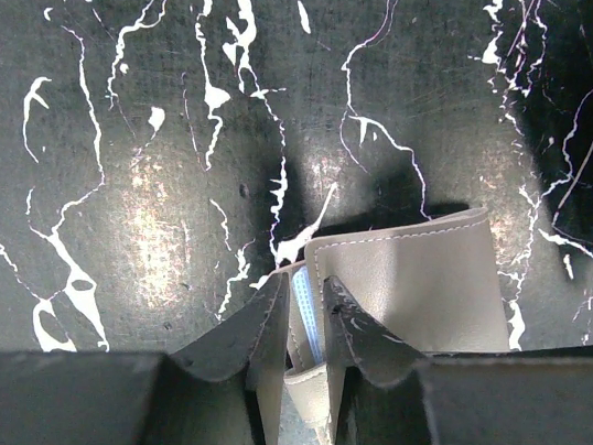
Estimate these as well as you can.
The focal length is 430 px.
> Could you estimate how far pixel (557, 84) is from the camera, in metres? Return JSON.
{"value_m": 0.154}
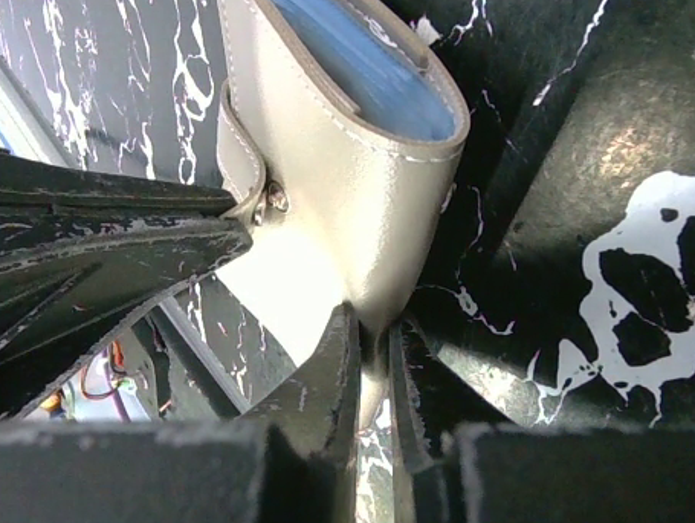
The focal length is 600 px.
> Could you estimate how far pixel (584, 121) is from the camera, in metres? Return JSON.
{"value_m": 0.095}
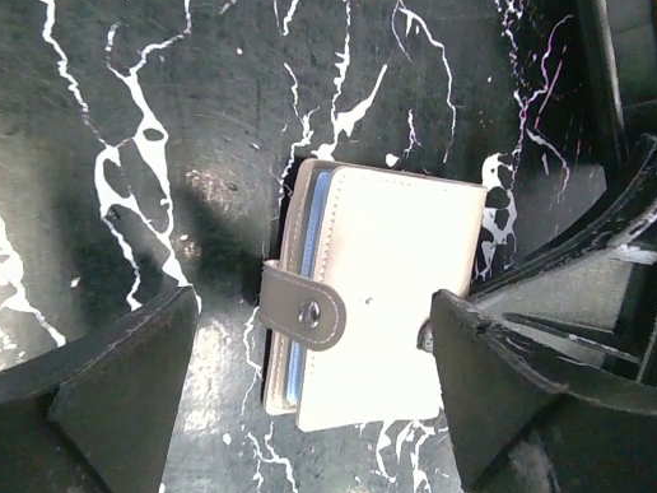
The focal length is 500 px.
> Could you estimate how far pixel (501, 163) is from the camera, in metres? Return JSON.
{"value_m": 0.238}
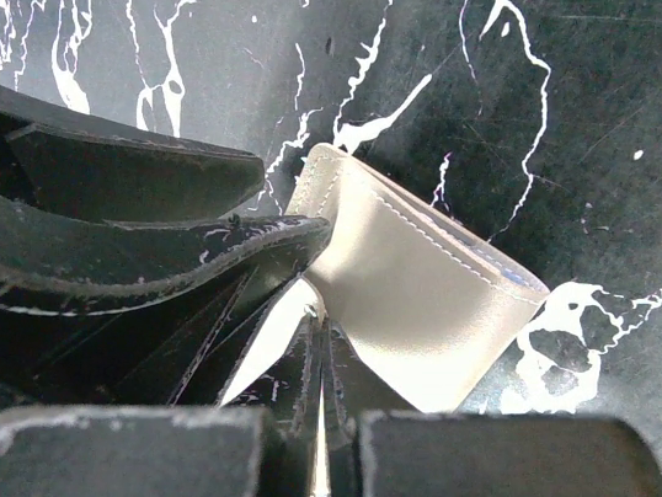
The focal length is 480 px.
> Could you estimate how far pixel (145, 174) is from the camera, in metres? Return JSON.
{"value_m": 0.124}
